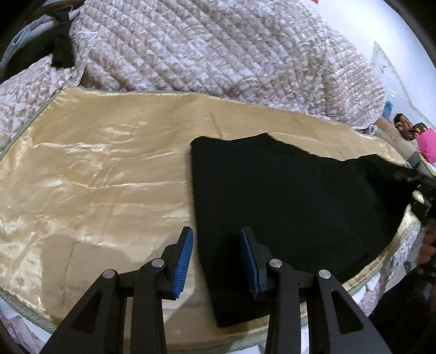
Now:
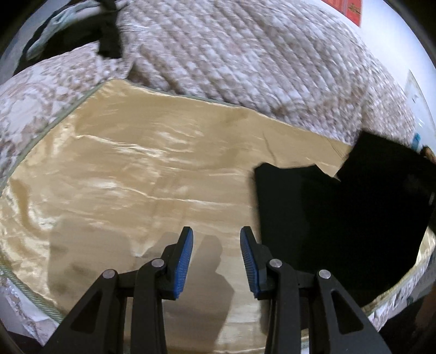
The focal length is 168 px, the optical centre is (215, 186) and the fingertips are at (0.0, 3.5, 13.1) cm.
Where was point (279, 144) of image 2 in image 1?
[229, 121]
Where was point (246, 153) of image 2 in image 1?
[187, 132]
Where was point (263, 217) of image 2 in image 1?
[199, 190]
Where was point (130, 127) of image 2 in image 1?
[79, 129]
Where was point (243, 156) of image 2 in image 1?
[183, 135]
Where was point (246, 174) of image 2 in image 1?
[183, 151]
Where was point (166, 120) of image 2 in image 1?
[113, 117]
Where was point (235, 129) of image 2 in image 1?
[180, 113]
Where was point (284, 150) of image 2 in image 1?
[234, 126]
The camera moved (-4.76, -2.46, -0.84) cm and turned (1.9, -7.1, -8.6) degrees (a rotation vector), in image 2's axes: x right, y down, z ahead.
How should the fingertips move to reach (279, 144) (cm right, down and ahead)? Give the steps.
Match in image 1: (229, 121)
Lens distortion: too large to triangulate
Depth by eye ≈ 31.1 cm
Right of the camera ≈ 12.7 cm
Down from the camera ≈ -8.4 cm
Offset = (right, down, depth) - fingertips = (12.7, -8.4, 31.1) - (0.0, 3.5, 13.1) = (12.7, -11.9, 18.0) cm
Between the fingers? no
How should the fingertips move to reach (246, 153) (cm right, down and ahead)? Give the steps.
Match in image 1: (187, 132)
Lens distortion: small
Without the rotation = (187, 132) rotated by (-1.9, 7.1, 8.6) degrees = (216, 137)
Disparity in x = 216 - 246 = -30 px
Pixels from centre = 216 - 215 = 1 px
Depth = (focal length * move right - pixels from centre * move ahead) / disparity = (168 * (-4.76) - 1 * (-0.84)) / (-30) = (-799.68 - (-0.84)) / (-30) = -798.84 / (-30) = 26.6 cm
Right of the camera = (x - centre x) * depth / focal length = (246 - 215) * 26.6 / 168 = 4.9 cm
Down from the camera = (y - centre y) * depth / focal length = (153 - 186) * 26.6 / 168 = -5.2 cm
Offset = (right, down, depth) - fingertips = (4.9, -5.2, 26.6) - (0.0, 3.5, 13.1) = (4.9, -8.7, 13.5) cm
Between the fingers? no
